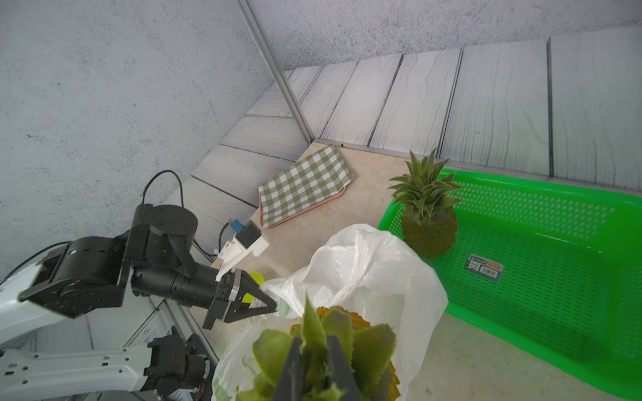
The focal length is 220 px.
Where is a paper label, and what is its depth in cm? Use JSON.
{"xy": [482, 266], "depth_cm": 42.3}
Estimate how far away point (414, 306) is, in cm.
24.4
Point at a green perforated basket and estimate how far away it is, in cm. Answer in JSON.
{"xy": [562, 234], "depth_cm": 39.2}
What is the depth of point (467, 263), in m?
0.437
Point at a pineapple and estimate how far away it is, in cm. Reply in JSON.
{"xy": [429, 220], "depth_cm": 39.2}
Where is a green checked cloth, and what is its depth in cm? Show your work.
Pixel: (317, 177)
Endpoints: (261, 204), (345, 163)
Size in the image = √((345 − 261)² + (204 − 163)²) = 93 px
Actual size ≈ 31.1 cm
Depth = focal length × actual size ÷ size in the image = 220 × 31.1 ÷ 93 = 73.6 cm
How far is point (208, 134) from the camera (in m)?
0.675
